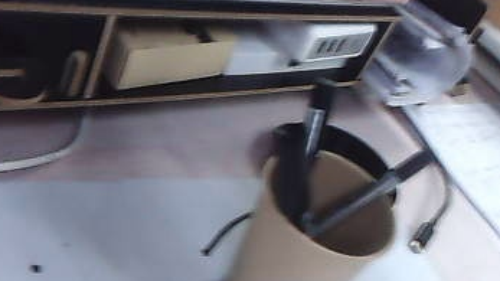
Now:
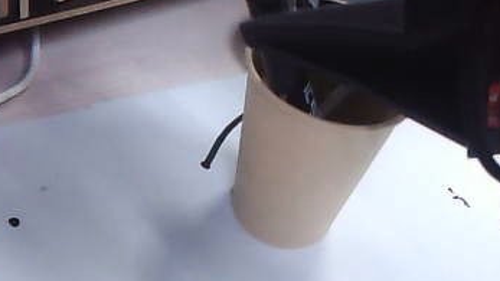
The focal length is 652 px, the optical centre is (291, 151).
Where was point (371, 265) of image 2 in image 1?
out of view
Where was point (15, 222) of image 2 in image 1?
[36, 268]
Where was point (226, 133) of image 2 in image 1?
[230, 228]
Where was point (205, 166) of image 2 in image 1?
[204, 254]
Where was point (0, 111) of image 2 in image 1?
[45, 170]
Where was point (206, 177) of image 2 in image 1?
[203, 264]
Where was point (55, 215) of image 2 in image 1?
[70, 269]
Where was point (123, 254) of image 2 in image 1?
out of view
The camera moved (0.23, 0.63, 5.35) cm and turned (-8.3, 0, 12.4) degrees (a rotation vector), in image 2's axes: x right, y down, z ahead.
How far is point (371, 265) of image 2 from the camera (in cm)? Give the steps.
In image 1: out of view, so can't triangulate
Estimated depth ≈ 32.5 cm
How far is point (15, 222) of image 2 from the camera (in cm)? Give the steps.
In image 1: (36, 268)
Lens distortion: small
Without the rotation = (36, 268) rotated by (8.3, 0, -12.4) degrees = (62, 224)
Shift in x = 62 - 15 = 47 px
Pixels from centre = 62 - 291 = -229 px
Depth = (focal length * move right - pixels from centre * move ahead) / shift = (652 * 0.23 - (-229) * 5.35) / 47 = (149.96 - (-1225.15)) / 47 = 1375.11 / 47 = 29.3 cm
